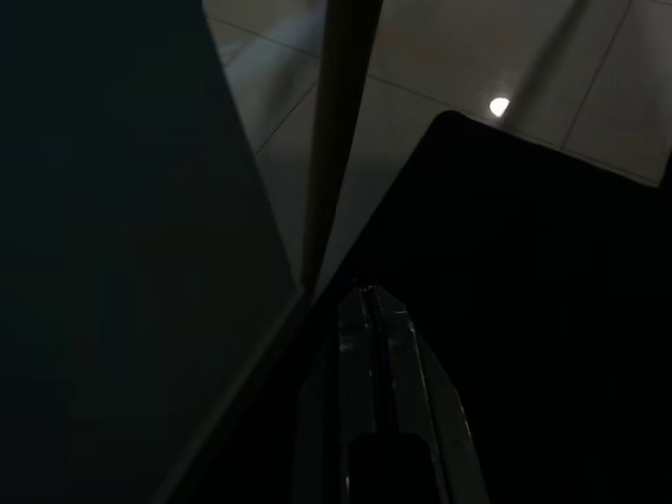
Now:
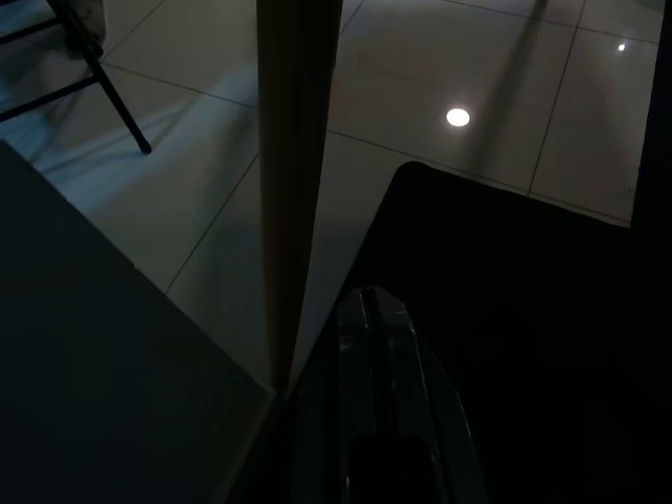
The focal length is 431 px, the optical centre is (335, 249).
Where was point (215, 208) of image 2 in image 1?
[263, 137]
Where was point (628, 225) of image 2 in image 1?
[657, 186]
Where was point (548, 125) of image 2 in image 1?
[590, 88]
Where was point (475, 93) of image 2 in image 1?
[520, 53]
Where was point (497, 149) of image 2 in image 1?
[535, 106]
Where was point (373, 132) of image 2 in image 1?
[417, 82]
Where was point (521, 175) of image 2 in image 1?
[556, 132]
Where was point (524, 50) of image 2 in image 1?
[576, 16]
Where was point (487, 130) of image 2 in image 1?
[528, 88]
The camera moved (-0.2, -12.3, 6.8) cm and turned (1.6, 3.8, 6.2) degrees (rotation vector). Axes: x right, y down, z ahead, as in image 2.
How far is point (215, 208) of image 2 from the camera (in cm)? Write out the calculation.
Same point in image 1: (263, 137)
Lens distortion: small
With the camera's turn undone = (263, 137) rotated by (-1.6, -3.8, -6.2) degrees = (223, 158)
Shift in y = 158 - 208 = -50 px
Pixels from centre = 158 - 249 = -91 px
Depth = (focal length × move down - pixels from centre × move ahead) / shift = (431 × (-12.3) - (-91) × 6.8) / (-50) = (-5301.3 - (-618.8)) / (-50) = -4682.5 / (-50) = 93.7 cm
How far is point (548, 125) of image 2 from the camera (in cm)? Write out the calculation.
Same point in image 1: (590, 88)
Lens distortion: small
With the camera's turn undone = (590, 88) rotated by (-1.6, -3.8, -6.2) degrees = (533, 83)
Shift in y = 83 - 125 = -42 px
Pixels from centre = 83 - 249 = -166 px
Depth = (focal length × move down - pixels from centre × move ahead) / shift = (431 × (-12.3) - (-166) × 6.8) / (-42) = (-5301.3 - (-1128.8)) / (-42) = -4172.5 / (-42) = 99.3 cm
